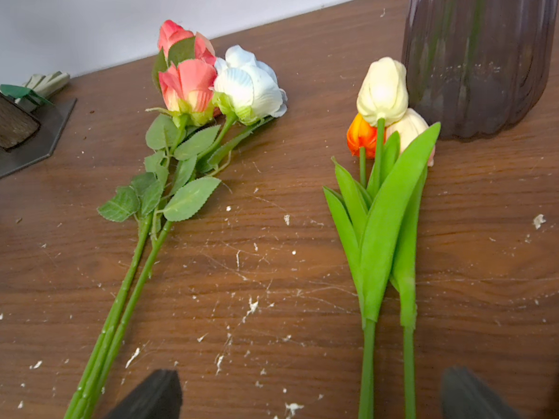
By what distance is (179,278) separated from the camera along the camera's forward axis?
0.853 feet

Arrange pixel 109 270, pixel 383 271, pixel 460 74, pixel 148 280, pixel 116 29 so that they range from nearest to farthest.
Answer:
pixel 383 271, pixel 460 74, pixel 148 280, pixel 109 270, pixel 116 29

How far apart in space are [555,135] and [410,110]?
10.7 cm

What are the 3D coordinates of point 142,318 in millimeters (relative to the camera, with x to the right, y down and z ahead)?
(-103, 78, 249)

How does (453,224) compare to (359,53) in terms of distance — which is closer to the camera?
(453,224)

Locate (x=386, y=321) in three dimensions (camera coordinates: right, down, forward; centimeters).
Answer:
(6.5, 6.2, 18.7)

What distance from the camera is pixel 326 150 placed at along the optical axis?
0.293 metres

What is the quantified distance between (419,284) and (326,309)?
5.9 centimetres

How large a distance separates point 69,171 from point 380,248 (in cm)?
41.7

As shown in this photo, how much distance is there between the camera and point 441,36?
7.91 inches

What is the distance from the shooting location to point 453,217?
21.2cm

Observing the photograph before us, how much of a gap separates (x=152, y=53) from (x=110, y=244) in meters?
0.406

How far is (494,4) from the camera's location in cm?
17.5

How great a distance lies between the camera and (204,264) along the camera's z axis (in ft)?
0.851

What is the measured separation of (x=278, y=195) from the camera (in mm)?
279

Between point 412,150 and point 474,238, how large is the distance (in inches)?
2.68

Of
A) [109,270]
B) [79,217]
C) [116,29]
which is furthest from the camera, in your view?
[116,29]

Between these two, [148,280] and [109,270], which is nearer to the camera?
[148,280]

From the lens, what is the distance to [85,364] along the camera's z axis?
0.787 ft

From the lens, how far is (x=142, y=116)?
456 mm

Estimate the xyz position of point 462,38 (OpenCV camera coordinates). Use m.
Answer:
(0.115, -0.100, 0.193)

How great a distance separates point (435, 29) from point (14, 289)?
41.6 centimetres

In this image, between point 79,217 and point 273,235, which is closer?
point 273,235
